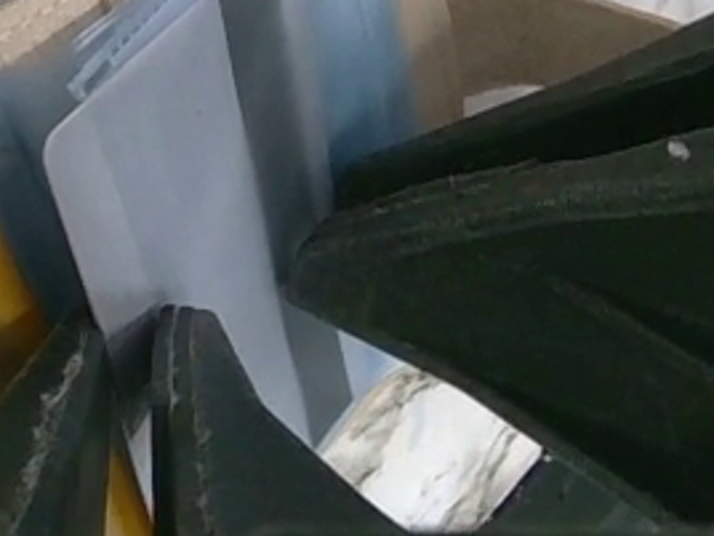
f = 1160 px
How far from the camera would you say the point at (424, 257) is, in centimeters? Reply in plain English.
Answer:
The distance from the camera to the point at (424, 257) is 15.6 cm.
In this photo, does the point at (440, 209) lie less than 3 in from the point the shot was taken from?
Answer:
no
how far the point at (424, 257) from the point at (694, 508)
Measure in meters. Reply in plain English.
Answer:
The distance from the point at (424, 257) to the point at (694, 508) is 0.047 m.
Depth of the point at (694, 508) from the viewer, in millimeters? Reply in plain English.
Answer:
Measured from the camera, the point at (694, 508) is 159 mm away.
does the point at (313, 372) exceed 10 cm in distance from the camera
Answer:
yes
